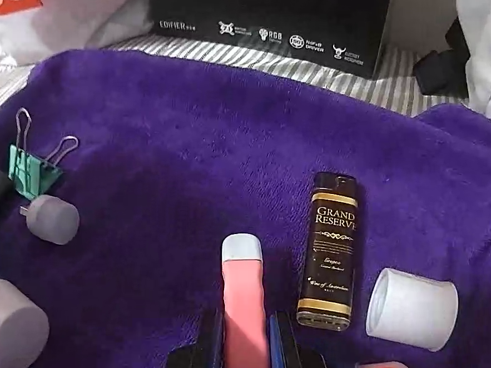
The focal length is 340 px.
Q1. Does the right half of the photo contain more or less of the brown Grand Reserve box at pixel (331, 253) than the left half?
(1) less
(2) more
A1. (2) more

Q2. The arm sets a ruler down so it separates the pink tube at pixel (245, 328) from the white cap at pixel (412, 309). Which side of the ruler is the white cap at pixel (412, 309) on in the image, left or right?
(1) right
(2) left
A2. (1) right

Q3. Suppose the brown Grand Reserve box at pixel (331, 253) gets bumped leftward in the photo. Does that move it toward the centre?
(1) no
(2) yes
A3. (2) yes

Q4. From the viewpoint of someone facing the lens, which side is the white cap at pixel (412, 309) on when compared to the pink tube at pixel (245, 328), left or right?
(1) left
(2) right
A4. (1) left

